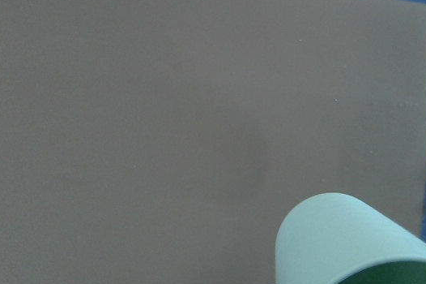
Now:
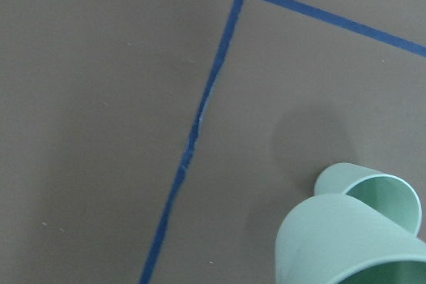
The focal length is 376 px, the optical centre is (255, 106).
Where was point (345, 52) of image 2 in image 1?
out of view
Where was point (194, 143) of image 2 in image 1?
out of view
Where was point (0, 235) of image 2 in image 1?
out of view
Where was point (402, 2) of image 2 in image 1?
out of view
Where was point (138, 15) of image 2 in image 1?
[338, 62]
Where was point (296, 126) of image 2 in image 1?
out of view
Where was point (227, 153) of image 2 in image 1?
out of view
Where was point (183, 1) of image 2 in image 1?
[386, 32]
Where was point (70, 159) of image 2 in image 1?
hidden
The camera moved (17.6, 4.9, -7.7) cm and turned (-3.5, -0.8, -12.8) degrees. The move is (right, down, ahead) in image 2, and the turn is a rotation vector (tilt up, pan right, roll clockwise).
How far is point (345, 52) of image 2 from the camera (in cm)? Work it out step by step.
In image 1: out of view, so can't triangulate
Depth ≈ 37.0 cm
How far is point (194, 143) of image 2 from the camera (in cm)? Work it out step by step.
In image 1: out of view, so can't triangulate
Depth ≈ 35.8 cm
